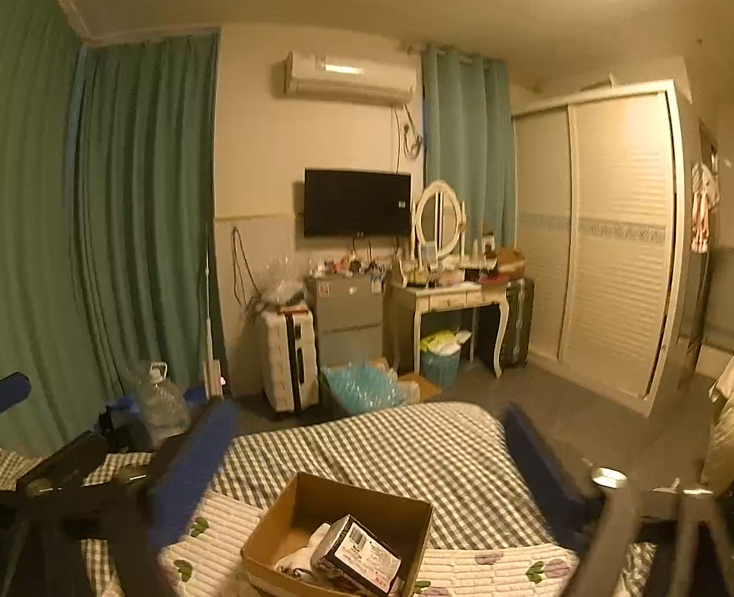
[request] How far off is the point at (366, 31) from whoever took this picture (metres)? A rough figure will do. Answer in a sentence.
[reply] The camera is 2.0 m from the point at (366, 31).
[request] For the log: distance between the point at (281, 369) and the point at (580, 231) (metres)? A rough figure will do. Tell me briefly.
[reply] Close to 2.1 m.
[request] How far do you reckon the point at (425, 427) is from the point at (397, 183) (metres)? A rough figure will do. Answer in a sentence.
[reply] I get 1.8 m.
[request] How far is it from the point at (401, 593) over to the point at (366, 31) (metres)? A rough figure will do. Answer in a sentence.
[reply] It's about 2.8 m.
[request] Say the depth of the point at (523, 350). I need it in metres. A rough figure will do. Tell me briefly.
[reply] Looks like 2.5 m.
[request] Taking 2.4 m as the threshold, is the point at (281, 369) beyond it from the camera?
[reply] No
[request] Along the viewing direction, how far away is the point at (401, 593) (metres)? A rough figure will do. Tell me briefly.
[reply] About 0.4 m.
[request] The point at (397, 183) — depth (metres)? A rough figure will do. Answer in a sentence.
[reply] That's 2.3 m.
